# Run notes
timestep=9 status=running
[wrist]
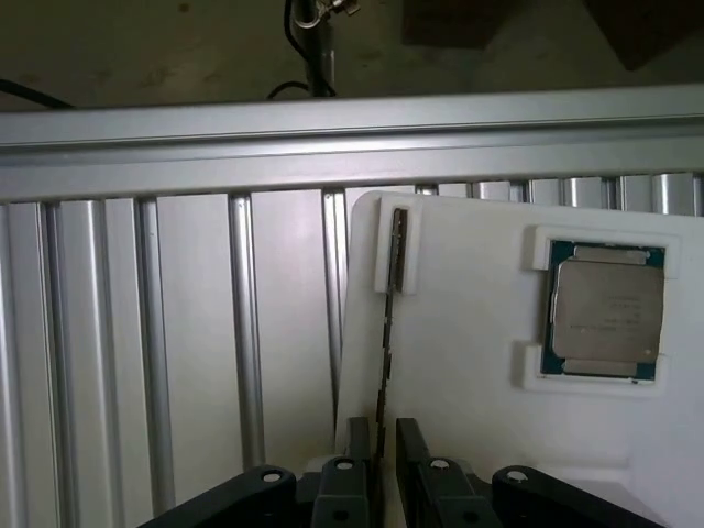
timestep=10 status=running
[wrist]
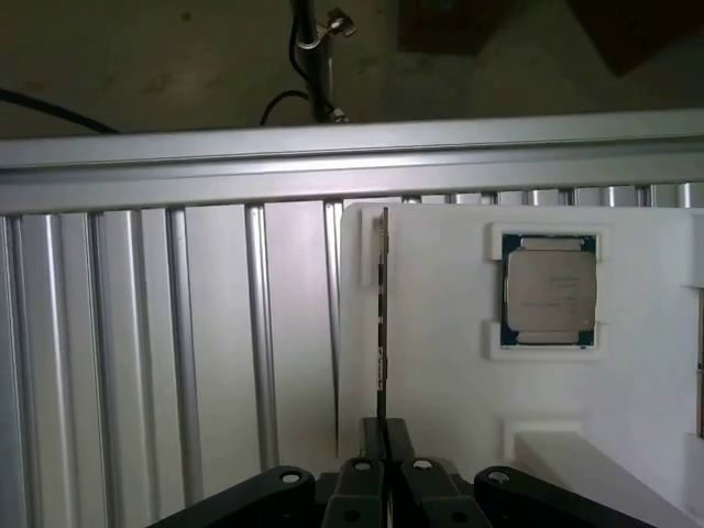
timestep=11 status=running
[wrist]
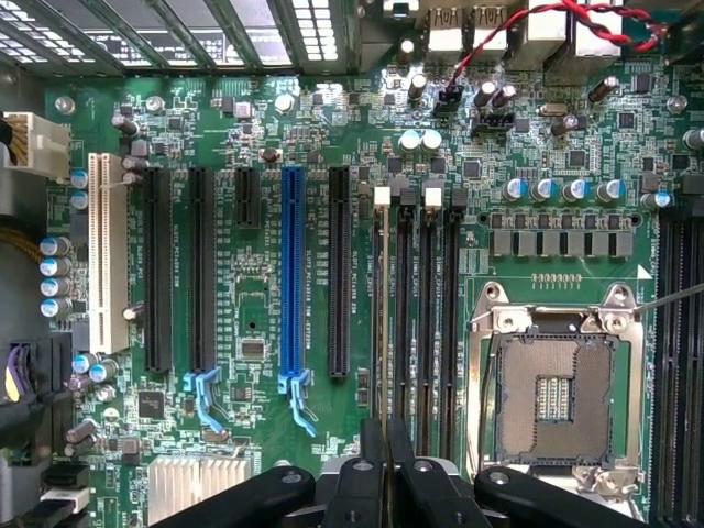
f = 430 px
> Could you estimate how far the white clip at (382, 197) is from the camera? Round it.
18cm
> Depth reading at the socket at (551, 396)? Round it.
19cm
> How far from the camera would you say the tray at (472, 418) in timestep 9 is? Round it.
18cm
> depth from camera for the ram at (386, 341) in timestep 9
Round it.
17cm
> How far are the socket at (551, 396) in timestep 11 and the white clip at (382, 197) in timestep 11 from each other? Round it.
12cm
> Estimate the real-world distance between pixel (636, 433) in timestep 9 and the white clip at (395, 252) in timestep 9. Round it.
13cm
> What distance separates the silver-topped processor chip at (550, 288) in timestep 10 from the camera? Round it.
20cm
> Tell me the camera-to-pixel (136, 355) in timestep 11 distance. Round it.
20cm
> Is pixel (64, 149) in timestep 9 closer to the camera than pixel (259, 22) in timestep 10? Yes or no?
Yes
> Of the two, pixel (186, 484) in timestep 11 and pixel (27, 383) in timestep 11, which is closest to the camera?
Pixel (27, 383) in timestep 11
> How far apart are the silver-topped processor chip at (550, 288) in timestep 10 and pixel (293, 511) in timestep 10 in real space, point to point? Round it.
15cm
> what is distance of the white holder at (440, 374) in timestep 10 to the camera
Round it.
21cm
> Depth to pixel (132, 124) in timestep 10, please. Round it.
106cm
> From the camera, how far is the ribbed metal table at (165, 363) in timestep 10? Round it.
22cm
